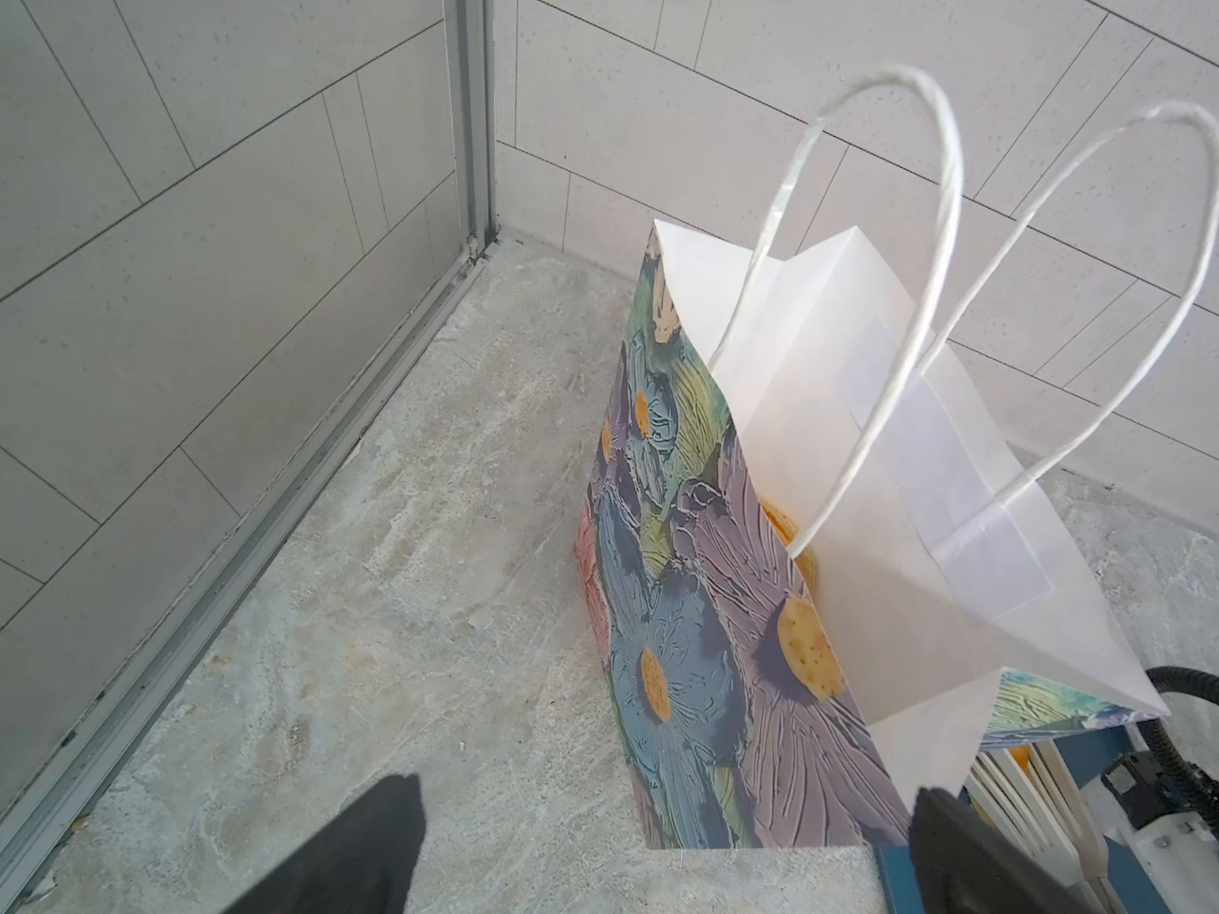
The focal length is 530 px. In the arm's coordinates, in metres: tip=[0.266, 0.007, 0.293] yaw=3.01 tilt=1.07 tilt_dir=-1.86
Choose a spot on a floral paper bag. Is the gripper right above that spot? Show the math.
Floral paper bag: pixel (715, 619)
Where the gripper would land: (540, 853)
Gap right in the picture ≈ 0.040 m
Gap up in the picture ≈ 0.064 m
Picture right, in the arm's axes = (cos(yaw), sin(yaw)) = (cos(3.01), sin(3.01)) = (-0.991, 0.131)
Picture up, in the arm's axes = (-sin(yaw), cos(yaw)) = (-0.131, -0.991)
Move = gap right × picture right + gap up × picture up = 0.040 × (-0.991, 0.131) + 0.064 × (-0.131, -0.991) = (-0.048, -0.058) m
Target = tip + move = (0.266, 0.007) + (-0.048, -0.058) = (0.218, -0.051) m
Length of the move = √((-0.048)² + (-0.058)²) = 0.075 m
Lined up (within 0.02 m)? 0.075 ≥ 0.02, so no
